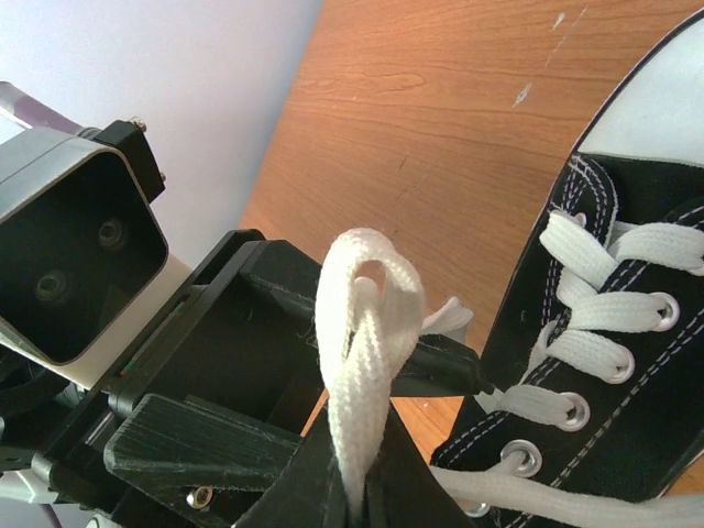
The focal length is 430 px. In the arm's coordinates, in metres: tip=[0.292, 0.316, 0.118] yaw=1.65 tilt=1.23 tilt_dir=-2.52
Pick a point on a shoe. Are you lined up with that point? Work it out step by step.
Shoe: at (595, 351)
Where the gripper would land, going straight down: (512, 434)
Gap right in the picture ≈ 0.028 m
Gap up in the picture ≈ 0.017 m
Picture right, in the arm's axes = (cos(yaw), sin(yaw)) = (cos(1.65), sin(1.65)) = (-0.079, 0.997)
Picture up, in the arm's axes = (-sin(yaw), cos(yaw)) = (-0.997, -0.079)
Move = gap right × picture right + gap up × picture up = 0.028 × (-0.079, 0.997) + 0.017 × (-0.997, -0.079) = (-0.019, 0.027) m
Target = tip + move = (0.292, 0.316) + (-0.019, 0.027) = (0.273, 0.343) m
Length of the move = √((-0.019)² + 0.027²) = 0.033 m
Lined up (within 0.02 m)? 0.033 ≥ 0.02, so no
